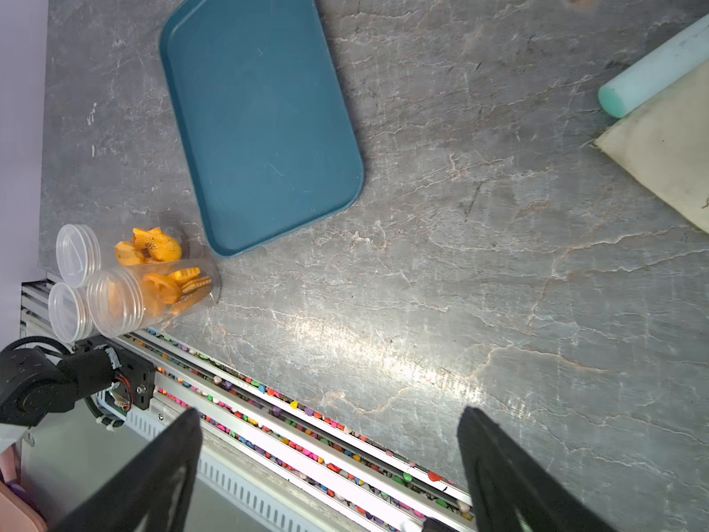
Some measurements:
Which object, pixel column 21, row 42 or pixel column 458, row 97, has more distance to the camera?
Pixel column 21, row 42
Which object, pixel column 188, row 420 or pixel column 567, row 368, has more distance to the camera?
Pixel column 567, row 368
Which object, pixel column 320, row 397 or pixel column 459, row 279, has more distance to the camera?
Pixel column 320, row 397
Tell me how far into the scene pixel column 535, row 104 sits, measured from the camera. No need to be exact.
Roughly 256 millimetres
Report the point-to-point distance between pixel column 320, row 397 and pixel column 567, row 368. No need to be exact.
Roughly 236 millimetres
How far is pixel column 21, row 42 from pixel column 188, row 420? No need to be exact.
Roughly 754 millimetres
